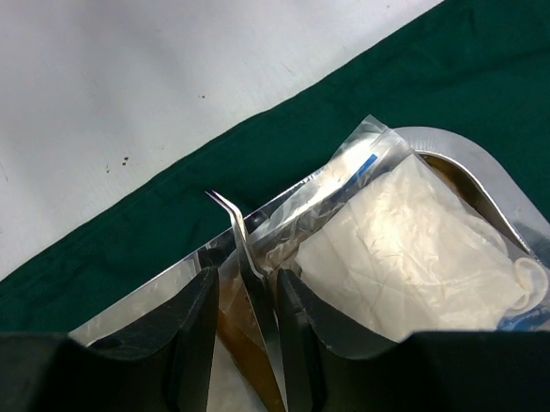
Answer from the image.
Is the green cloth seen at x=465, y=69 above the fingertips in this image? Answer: yes
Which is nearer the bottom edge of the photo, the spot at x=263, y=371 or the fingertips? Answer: the spot at x=263, y=371
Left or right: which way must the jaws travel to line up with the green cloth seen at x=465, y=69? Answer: right
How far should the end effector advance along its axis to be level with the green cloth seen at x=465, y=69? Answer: 6.7 centimetres
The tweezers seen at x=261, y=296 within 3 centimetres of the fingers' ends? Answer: yes
